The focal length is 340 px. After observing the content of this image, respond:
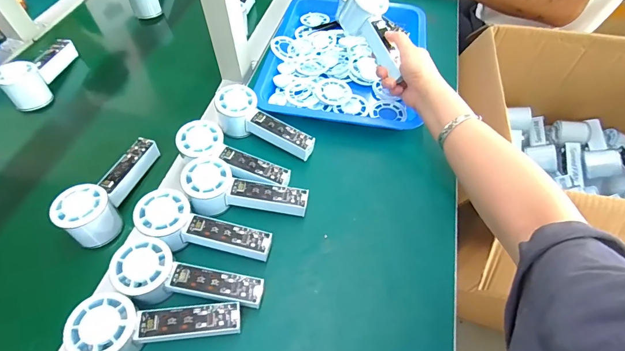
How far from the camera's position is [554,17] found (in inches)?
26.45

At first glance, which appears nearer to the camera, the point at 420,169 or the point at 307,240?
the point at 307,240

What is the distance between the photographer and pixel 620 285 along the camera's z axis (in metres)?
0.226

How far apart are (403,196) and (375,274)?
113mm

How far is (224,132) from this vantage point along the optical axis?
0.511 metres

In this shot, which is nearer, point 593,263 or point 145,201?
point 593,263

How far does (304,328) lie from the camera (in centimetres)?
37.3

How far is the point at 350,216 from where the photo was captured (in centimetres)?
44.9

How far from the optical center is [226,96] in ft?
1.575

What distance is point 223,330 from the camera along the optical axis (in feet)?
1.126

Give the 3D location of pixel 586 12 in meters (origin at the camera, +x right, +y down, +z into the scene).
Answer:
(0.561, -0.333, 0.689)

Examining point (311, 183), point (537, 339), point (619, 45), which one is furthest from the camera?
point (619, 45)

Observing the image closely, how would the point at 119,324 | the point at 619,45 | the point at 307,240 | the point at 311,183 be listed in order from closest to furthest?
the point at 119,324 → the point at 307,240 → the point at 311,183 → the point at 619,45

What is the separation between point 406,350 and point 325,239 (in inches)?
5.78

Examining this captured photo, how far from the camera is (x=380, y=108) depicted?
1.788 feet

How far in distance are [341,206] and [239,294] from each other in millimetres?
173

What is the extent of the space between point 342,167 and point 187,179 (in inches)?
8.37

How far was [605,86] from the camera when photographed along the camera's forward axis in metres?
0.760

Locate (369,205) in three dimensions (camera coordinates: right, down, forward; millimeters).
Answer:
(77, 39, 459)

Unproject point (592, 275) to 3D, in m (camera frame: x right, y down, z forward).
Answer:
(0.202, 0.072, 0.250)

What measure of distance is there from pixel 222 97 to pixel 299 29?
0.868 ft

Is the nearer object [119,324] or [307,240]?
[119,324]

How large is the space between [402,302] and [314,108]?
309 mm
